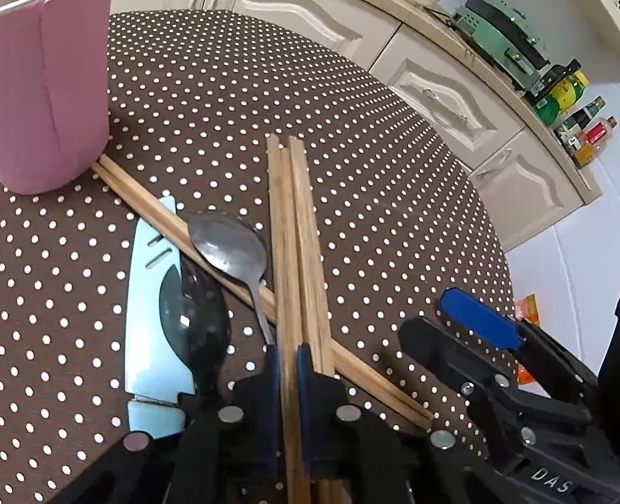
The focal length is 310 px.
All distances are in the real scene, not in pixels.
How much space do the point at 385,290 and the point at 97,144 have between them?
18.5 cm

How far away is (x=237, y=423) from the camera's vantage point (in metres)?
0.069

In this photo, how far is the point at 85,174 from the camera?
126 millimetres

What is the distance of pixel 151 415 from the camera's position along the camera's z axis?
91 millimetres

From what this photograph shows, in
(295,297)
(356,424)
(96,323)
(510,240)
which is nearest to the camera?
(356,424)

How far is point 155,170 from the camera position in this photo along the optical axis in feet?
0.477

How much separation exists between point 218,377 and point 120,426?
4.7 centimetres

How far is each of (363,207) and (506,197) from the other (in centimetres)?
85.8

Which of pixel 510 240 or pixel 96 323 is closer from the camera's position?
pixel 96 323

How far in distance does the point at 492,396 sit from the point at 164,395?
4.93 inches

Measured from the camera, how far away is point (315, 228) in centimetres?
16.3

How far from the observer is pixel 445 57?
20.58 inches

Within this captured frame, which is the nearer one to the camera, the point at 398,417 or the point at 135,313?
the point at 135,313

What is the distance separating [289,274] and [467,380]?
91mm

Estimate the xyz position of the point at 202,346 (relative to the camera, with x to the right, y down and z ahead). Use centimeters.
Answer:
(-4.3, 3.7, 11.2)

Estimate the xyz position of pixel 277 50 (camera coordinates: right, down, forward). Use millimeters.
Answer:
(-29, -209, 265)

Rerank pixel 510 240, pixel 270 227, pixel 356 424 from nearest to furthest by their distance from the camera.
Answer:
1. pixel 356 424
2. pixel 270 227
3. pixel 510 240

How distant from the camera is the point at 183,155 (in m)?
0.157

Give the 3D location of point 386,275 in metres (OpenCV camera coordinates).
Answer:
(0.046, 0.013, 0.181)

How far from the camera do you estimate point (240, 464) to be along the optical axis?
0.195 feet

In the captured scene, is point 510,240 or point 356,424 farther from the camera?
point 510,240

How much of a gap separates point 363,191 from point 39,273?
0.197 m

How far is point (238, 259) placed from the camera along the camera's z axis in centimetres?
13.2
